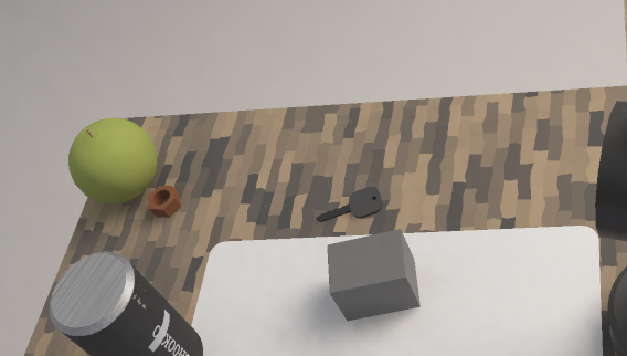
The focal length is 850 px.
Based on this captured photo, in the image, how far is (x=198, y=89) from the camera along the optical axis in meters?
2.104

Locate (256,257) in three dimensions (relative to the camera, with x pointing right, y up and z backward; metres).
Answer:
(-0.048, -0.066, -0.714)

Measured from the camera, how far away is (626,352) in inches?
21.05

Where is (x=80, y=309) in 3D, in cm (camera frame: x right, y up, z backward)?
(-16.0, -8.9, -58.1)

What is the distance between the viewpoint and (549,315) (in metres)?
0.599

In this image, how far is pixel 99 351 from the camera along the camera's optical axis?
59.0cm

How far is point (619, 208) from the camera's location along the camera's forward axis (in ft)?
1.367

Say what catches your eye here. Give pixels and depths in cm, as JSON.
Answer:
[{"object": "key", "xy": [357, 205], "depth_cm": 70.8}, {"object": "nut", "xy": [160, 197], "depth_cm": 78.3}]

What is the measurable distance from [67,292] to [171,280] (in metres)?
0.145

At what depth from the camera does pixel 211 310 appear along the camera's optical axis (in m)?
0.697

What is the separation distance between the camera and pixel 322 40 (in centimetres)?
206.0

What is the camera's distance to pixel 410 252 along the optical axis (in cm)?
64.7

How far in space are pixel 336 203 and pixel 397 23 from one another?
1356mm
